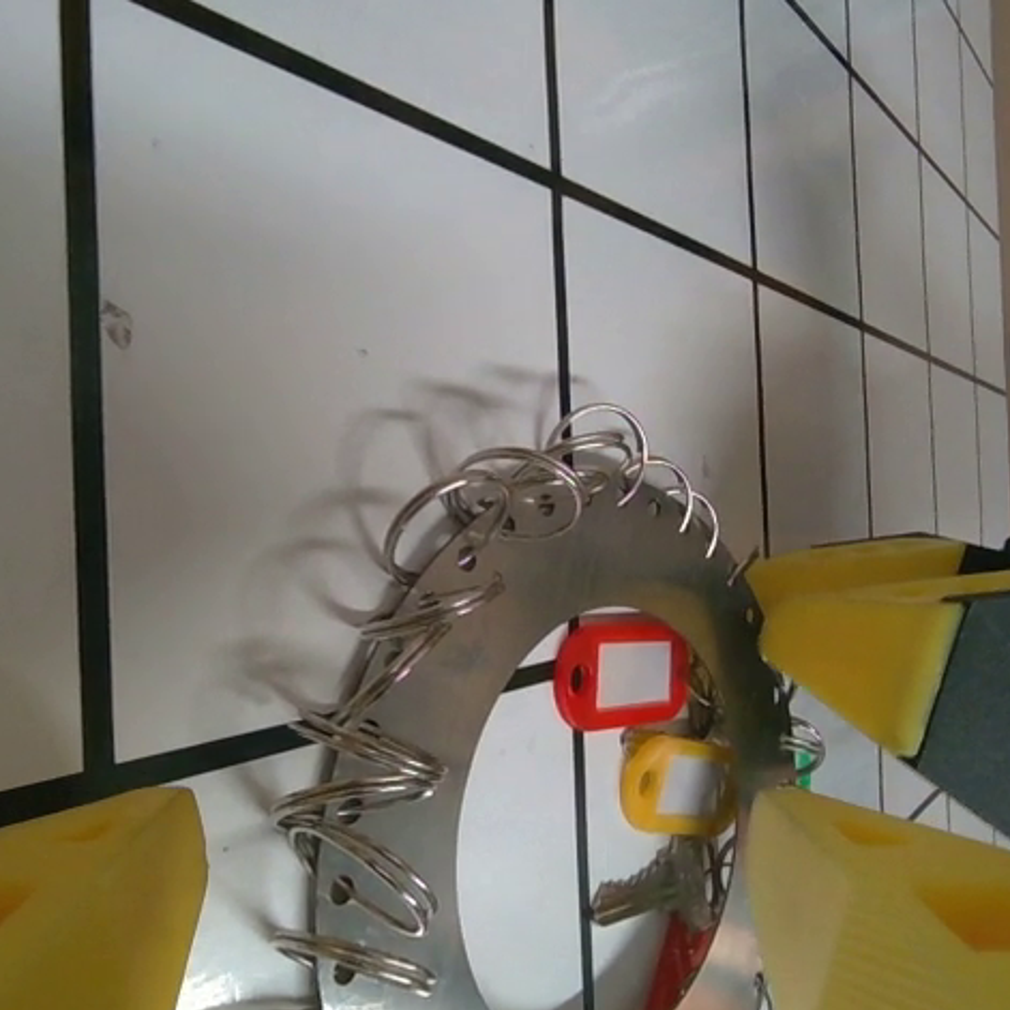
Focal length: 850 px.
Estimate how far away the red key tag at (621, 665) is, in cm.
17.9
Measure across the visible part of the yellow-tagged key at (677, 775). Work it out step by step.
True span ≈ 2.4 cm
Opposite edges: (677, 738), (677, 835)
Span in pixels = 835 - 738 = 97 px
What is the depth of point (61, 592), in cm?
9.9
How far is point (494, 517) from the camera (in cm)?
15.3
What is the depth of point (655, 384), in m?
0.205
